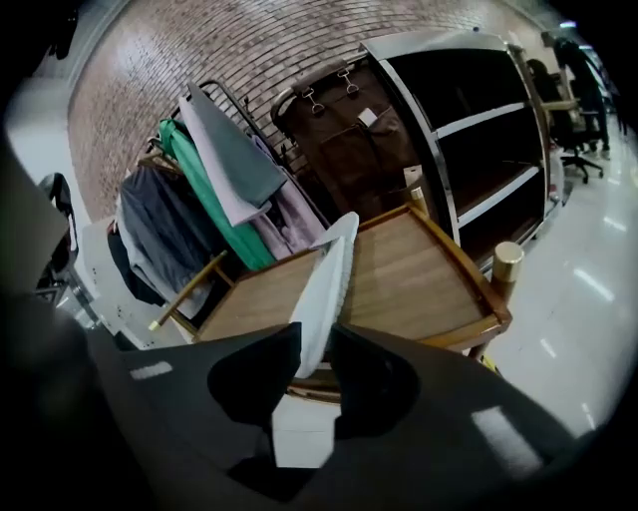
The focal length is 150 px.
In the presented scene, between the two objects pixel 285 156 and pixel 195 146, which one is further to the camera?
pixel 285 156

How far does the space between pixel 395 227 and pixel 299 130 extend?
1.160 ft

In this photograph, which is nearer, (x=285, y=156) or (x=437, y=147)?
(x=437, y=147)

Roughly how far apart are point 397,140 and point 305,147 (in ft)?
0.790

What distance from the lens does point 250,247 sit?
465 millimetres

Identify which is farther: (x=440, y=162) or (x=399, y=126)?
(x=440, y=162)

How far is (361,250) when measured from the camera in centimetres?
28.9

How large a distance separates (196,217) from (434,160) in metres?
0.995

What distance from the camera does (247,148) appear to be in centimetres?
31.3

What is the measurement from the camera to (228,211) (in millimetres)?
356

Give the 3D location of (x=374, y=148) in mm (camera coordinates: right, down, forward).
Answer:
(132, -248, 312)

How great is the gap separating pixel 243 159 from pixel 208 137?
13.0 cm

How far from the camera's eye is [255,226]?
1.476ft

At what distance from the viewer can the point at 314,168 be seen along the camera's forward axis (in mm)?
400

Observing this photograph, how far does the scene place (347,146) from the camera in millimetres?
320

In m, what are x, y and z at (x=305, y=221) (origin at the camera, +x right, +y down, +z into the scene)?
(-0.045, -0.097, 0.479)

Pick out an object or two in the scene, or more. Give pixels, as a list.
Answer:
- brass-capped corner post [508, 261]
- slipper [324, 284]

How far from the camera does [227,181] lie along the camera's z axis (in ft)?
1.090
